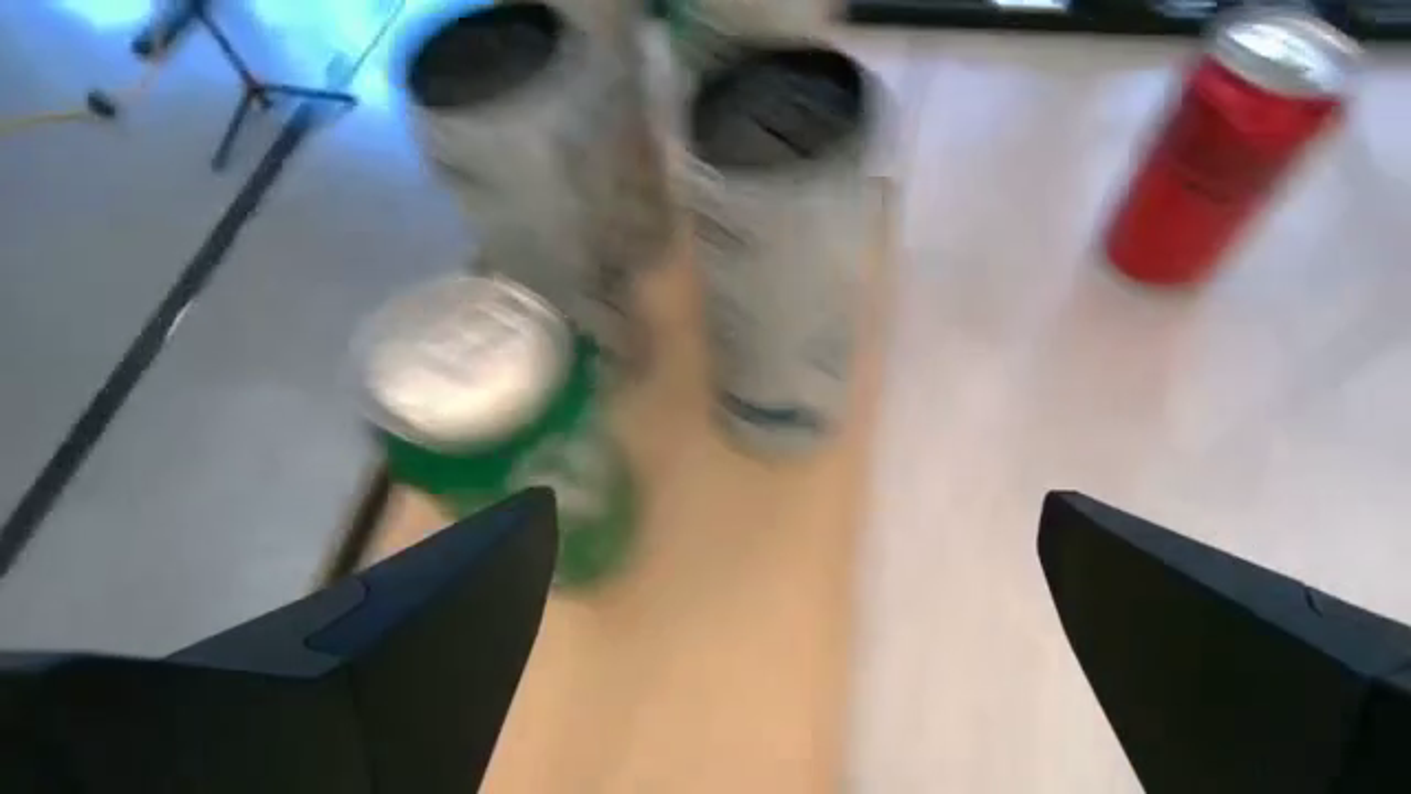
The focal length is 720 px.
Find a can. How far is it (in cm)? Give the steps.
Pixel: (1262, 100)
Endpoints: (1168, 118), (1281, 178)
Apparent size = √((1281 − 1168)² + (178 − 118)²) = 128 px
Actual size ≈ 5.4 cm
Distance = focal length × actual size / apparent size = 720 × 5.4 / 128 = 30.4 cm
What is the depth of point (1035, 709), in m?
0.29
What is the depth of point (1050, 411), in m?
0.36
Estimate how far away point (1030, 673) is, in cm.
29.7
